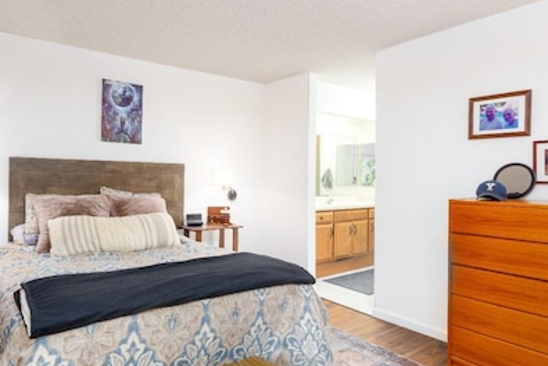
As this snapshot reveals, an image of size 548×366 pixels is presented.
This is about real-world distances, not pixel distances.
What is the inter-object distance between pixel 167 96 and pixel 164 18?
1.29m

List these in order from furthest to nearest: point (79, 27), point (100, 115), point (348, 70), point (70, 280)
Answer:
1. point (348, 70)
2. point (100, 115)
3. point (79, 27)
4. point (70, 280)

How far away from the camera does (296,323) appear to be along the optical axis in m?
2.16

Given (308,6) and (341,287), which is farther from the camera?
(341,287)

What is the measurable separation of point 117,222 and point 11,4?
5.41 feet

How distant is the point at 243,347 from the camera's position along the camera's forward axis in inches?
79.1

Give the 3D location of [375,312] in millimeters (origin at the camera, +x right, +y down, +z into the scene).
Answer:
(907, 1183, 3651)

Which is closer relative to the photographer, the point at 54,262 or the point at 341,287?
the point at 54,262

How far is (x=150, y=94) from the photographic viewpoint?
3.89 meters

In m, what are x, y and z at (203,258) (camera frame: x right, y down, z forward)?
(-0.45, 0.47, 2.42)

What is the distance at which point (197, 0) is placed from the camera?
8.33 ft

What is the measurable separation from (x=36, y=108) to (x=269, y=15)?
2112 mm

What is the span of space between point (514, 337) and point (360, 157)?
413 cm

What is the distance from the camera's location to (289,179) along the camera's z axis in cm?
454

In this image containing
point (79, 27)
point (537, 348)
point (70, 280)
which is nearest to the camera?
point (70, 280)

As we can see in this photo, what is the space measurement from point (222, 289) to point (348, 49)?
2.55 m

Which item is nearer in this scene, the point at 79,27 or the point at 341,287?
the point at 79,27

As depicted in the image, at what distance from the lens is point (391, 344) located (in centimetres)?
308

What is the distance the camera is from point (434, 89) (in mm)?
3252

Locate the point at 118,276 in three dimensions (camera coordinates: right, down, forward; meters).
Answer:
(-0.81, 0.48, 1.97)

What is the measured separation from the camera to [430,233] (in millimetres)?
3255

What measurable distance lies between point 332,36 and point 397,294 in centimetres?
226

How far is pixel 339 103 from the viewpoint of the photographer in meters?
4.90
